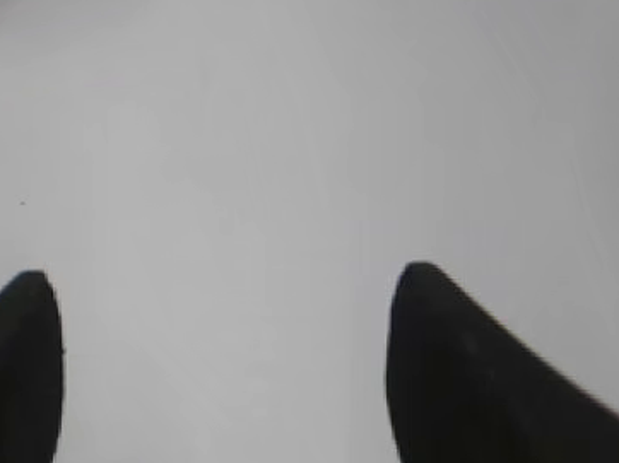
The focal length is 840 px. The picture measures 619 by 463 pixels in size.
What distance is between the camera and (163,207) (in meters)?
0.368

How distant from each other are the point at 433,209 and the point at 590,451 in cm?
30.2

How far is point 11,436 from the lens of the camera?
94 millimetres

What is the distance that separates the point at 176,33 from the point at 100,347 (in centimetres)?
17.6

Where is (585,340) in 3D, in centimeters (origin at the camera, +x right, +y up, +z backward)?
(10.8, -4.2, -34.9)

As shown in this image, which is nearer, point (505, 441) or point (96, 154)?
point (505, 441)

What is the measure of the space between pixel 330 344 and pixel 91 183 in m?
0.129

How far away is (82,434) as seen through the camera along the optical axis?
0.314 meters

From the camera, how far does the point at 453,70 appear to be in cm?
42.2

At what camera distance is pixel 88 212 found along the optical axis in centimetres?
36.4

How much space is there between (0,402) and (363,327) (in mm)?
262

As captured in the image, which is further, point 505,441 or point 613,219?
point 613,219

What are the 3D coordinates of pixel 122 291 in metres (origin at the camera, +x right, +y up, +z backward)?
(-0.077, -0.025, -0.345)

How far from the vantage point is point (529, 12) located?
447mm

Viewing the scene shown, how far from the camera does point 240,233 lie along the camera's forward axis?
1.194 feet

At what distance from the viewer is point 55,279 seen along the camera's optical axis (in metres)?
0.346

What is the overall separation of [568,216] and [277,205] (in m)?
0.127

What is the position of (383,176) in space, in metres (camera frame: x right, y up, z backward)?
(0.034, 0.025, -0.385)

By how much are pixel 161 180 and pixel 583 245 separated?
18.5cm

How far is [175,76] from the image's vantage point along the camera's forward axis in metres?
0.409
